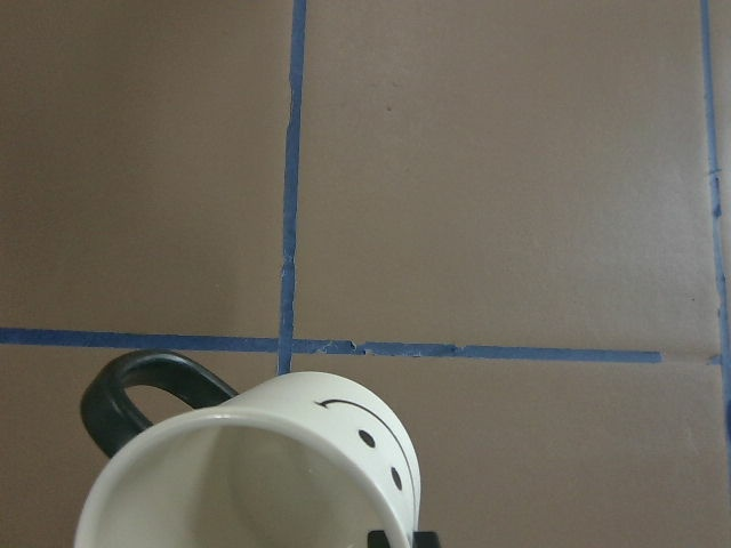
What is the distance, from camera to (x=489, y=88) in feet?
1.462

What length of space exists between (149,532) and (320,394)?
0.066 meters

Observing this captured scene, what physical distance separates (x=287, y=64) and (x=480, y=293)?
9.08 inches

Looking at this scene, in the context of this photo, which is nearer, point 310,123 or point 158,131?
point 158,131

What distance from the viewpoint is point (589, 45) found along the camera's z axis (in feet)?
1.579

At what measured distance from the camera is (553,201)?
45.2cm

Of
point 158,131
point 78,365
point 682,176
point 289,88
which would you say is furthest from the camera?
point 682,176

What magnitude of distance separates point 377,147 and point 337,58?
0.075 metres

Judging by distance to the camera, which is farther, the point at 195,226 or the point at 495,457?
the point at 495,457

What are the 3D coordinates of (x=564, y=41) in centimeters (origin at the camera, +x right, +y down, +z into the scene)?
(17.8, -21.0, 47.4)

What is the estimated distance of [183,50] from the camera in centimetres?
37.7

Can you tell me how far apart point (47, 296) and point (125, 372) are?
0.650 ft

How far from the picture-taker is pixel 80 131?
352 millimetres

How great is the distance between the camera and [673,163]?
19.45 inches

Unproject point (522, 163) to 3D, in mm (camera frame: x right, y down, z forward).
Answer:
(132, -95, 447)

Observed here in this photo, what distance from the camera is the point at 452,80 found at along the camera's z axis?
17.19 inches

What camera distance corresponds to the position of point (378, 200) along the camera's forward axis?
40.7 centimetres

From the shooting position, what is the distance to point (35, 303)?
33.4cm

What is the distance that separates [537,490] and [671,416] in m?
0.147

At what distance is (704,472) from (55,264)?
54.5 cm

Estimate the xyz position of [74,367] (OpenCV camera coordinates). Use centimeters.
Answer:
(-18.5, 5.8, 33.6)

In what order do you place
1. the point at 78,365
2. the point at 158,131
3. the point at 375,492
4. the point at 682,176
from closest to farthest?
the point at 375,492
the point at 78,365
the point at 158,131
the point at 682,176

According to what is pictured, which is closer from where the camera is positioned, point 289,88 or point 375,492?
point 375,492
